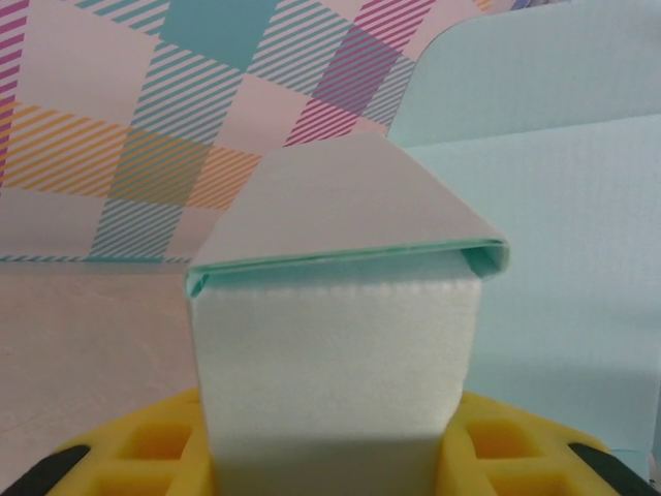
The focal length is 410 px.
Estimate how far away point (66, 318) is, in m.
0.391
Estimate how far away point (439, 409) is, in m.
0.062
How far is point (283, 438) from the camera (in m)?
0.063
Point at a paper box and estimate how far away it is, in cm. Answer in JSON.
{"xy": [334, 284], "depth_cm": 5.4}
